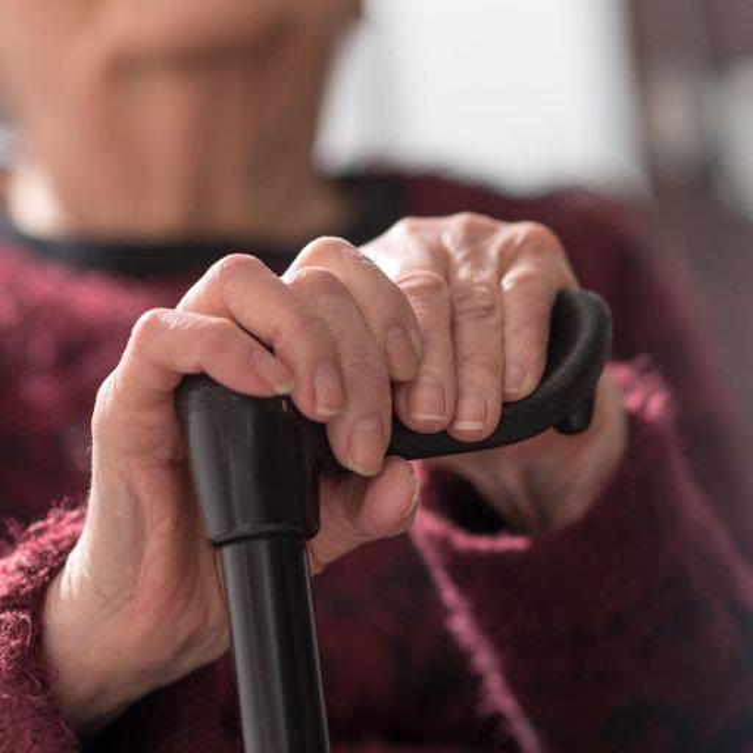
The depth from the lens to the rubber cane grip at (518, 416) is 52.3 cm.
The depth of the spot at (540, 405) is 52.3 cm.
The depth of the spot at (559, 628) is 68.1 cm.
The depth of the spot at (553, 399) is 52.4 cm.
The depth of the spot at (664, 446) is 67.2 cm.
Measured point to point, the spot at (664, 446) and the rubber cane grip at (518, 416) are 16.2 cm apart.
